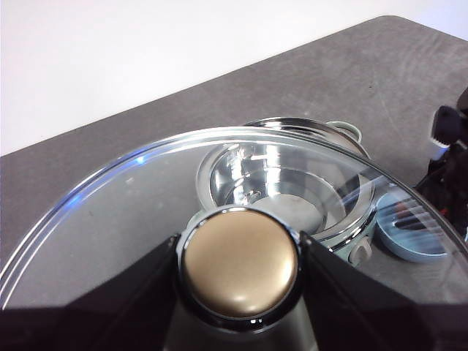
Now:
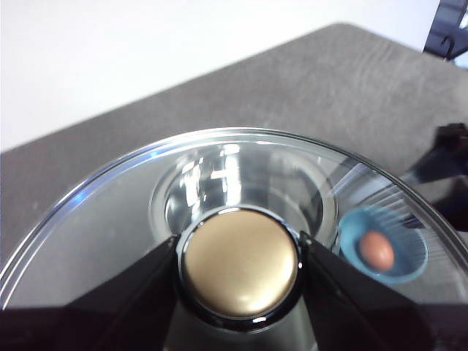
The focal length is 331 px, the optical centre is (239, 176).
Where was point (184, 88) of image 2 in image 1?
[228, 79]
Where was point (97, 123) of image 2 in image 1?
[148, 109]
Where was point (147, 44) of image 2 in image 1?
[196, 35]
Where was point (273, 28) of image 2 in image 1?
[317, 21]
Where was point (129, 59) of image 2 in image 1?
[179, 50]
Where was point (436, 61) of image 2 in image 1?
out of view
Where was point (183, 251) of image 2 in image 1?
moved
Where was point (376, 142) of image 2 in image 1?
[419, 132]
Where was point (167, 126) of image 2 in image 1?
[211, 113]
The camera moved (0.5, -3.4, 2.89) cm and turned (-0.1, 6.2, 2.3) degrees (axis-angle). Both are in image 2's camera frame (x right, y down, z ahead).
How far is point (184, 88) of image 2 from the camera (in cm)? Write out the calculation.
In image 1: (228, 79)
Lens distortion: small
Corrected for the turn = (228, 79) rotated by (0.1, -6.2, -2.3) degrees = (188, 79)
Shift in y = 79 − 88 = -9 px, too small to triangulate
Estimated depth ≈ 85.7 cm
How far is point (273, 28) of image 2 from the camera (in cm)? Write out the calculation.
In image 1: (317, 21)
Lens distortion: small
Corrected for the turn = (317, 21) rotated by (0.1, -6.2, -2.3) degrees = (274, 21)
Shift in y = 21 − 28 = -7 px, too small to triangulate
Estimated depth ≈ 95.5 cm
